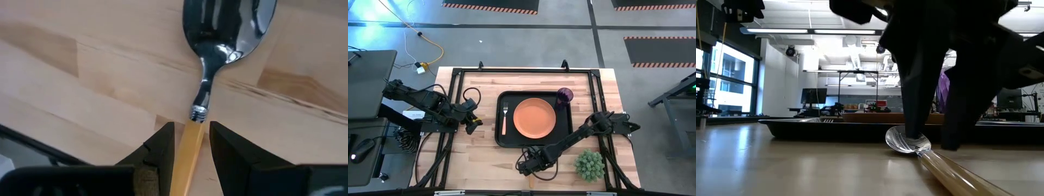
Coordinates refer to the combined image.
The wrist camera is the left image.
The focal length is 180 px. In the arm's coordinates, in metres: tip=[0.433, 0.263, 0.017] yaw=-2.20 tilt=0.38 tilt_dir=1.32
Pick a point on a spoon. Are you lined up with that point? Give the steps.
Spoon: pixel (202, 103)
Where the gripper would land: (199, 117)
Offset right in the image ≈ 0.002 m
Offset up in the image ≈ 0.010 m
Image right, in the arm's axes = (cos(yaw), sin(yaw)) = (cos(-2.20), sin(-2.20)) = (-0.589, -0.808)
Image up, in the arm's axes = (-sin(yaw), cos(yaw)) = (0.808, -0.589)
Move = offset right × image right + offset up × image up = 0.002 × (-0.589, -0.808) + 0.010 × (0.808, -0.589) = (0.007, -0.008) m
New position = tip + move = (0.433, 0.263) + (0.007, -0.008) = (0.440, 0.255) m
Length of the move = √(0.007² + (-0.008)²) = 0.011 m
Lined up (within 0.02 m)? 0.011 < 0.02, so yes
